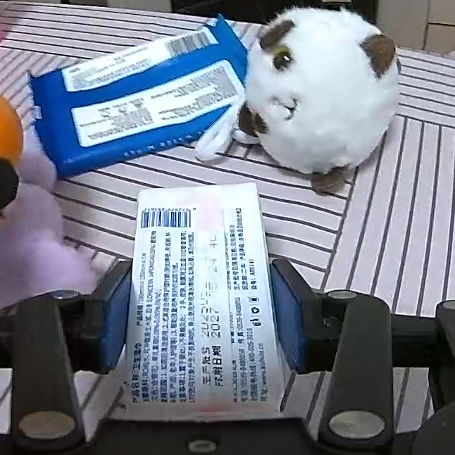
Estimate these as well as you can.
Suppose the picture is rotated 270 degrees counterclockwise. Is the white plush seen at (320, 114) then in the top or bottom half?
A) top B) bottom
B
Would you be wrong to say the white plush is in neither the centre nor the right of the picture?
A) yes B) no
A
